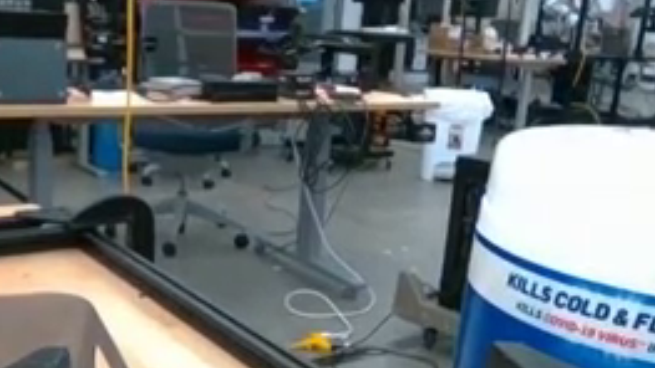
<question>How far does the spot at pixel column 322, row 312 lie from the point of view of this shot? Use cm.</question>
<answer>about 278 centimeters</answer>
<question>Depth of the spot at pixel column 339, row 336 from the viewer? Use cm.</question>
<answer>about 262 centimeters</answer>
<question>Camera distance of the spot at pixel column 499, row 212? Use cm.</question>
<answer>about 26 centimeters</answer>
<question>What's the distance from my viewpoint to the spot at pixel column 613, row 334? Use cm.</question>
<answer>about 23 centimeters</answer>
